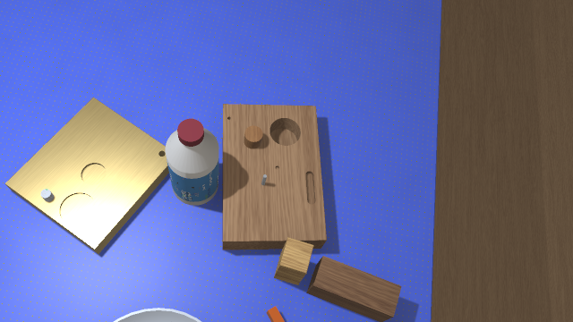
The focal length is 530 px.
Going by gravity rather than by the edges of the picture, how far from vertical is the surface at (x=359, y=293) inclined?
~90°
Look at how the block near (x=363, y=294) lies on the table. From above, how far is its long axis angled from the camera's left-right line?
~20°
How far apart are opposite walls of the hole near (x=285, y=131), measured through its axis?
~5 centimeters
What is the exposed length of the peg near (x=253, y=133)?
~2 centimeters
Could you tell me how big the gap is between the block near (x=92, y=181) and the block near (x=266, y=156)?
~6 centimeters
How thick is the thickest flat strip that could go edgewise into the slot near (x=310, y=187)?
~1 centimeter
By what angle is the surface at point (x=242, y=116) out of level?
~0°
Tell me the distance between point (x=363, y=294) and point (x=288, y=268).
~10 centimeters
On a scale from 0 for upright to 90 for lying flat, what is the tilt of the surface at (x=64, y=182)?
~90°
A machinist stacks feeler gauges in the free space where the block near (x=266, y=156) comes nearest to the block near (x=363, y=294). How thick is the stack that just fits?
~2 centimeters
